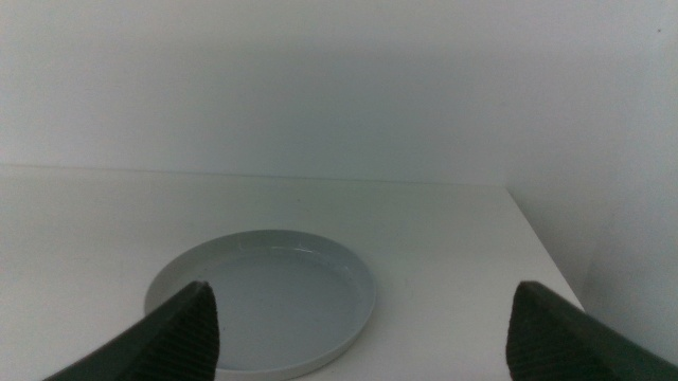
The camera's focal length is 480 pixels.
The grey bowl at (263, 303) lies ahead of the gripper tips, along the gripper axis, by 24.5 cm.
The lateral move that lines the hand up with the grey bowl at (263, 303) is 6.9 cm to the left.
